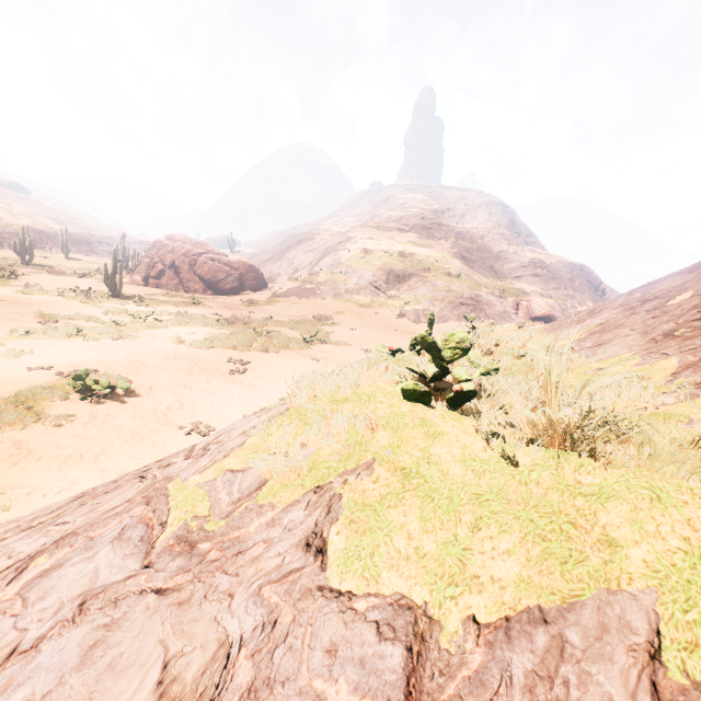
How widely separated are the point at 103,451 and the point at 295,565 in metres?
6.09

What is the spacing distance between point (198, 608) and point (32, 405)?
8.11 m

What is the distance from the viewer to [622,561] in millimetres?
919

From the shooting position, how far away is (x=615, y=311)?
6.15 metres

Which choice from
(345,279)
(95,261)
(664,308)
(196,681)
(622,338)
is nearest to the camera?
(196,681)

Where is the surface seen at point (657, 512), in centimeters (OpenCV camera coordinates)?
(87, 46, 99)

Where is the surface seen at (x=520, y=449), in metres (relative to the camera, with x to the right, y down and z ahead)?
(0.65, 0.38, 1.35)

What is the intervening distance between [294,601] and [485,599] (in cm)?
60

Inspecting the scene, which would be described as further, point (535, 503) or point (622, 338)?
point (622, 338)

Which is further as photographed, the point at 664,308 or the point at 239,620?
the point at 664,308

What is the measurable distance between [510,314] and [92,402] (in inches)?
1374

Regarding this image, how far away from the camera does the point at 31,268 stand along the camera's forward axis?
3247 cm

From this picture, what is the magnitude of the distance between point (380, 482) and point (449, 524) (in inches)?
12.8

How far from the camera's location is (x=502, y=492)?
118 centimetres

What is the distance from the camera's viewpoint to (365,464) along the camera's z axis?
1525 millimetres

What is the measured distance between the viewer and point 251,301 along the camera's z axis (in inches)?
1072

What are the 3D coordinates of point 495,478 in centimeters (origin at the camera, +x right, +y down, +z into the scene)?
(52, 46, 125)

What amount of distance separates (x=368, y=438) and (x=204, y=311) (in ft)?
71.5

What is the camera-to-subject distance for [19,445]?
5754mm

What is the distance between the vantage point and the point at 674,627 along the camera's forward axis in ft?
2.63

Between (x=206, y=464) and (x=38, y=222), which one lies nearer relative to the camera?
(x=206, y=464)

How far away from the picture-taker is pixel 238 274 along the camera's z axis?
101ft

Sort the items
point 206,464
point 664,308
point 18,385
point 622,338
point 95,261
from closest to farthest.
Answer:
point 206,464 → point 622,338 → point 664,308 → point 18,385 → point 95,261
